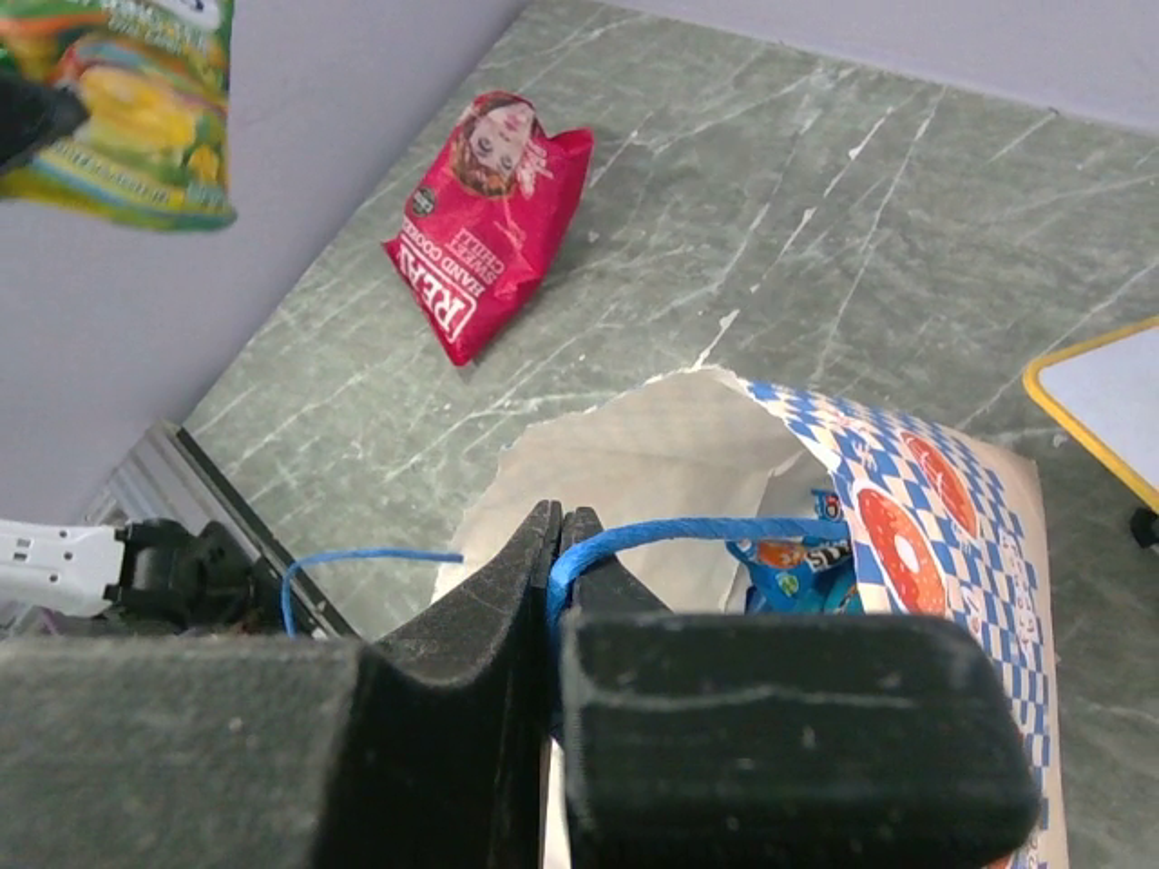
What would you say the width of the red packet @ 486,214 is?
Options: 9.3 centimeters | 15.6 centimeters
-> 15.6 centimeters
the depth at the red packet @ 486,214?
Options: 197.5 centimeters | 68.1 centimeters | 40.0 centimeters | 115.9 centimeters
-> 68.1 centimeters
